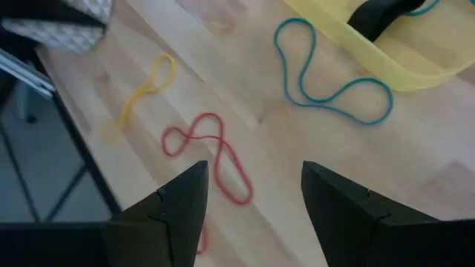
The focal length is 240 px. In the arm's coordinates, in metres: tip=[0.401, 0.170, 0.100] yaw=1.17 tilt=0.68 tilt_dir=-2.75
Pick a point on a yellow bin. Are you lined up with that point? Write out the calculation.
Yellow bin: pixel (421, 52)
Where the gripper would land if lowered vertically: (312, 166)
Error right in the picture ≈ 0.079 m
Error up in the picture ≈ 0.085 m
Picture right, in the arm's axes = (cos(yaw), sin(yaw)) = (cos(1.17), sin(1.17)) = (0.390, 0.921)
Picture up, in the arm's axes = (-sin(yaw), cos(yaw)) = (-0.921, 0.390)
Move = error right · picture right + error up · picture up = 0.079 · (0.390, 0.921) + 0.085 · (-0.921, 0.390) = (-0.047, 0.106) m
New position = tip + move = (0.401, 0.170) + (-0.047, 0.106) = (0.354, 0.276) m
Distance to move = √((-0.047)² + 0.106²) = 0.116 m
Lined up (within 0.02 m)? 0.116 ≥ 0.02, so no
